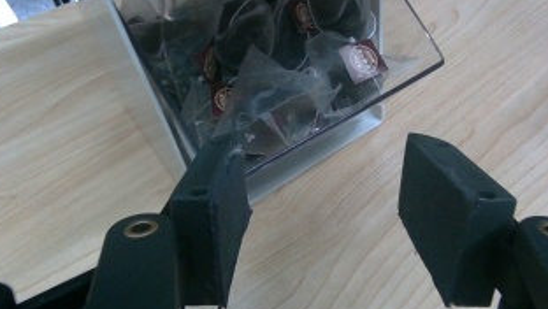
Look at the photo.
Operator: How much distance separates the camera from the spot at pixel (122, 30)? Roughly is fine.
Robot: Approx. 0.14 metres
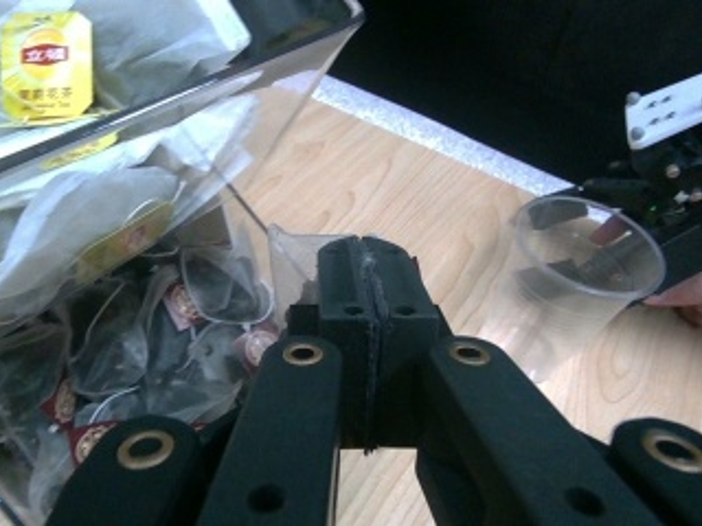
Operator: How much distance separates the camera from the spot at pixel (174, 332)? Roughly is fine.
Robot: Approx. 0.19 metres
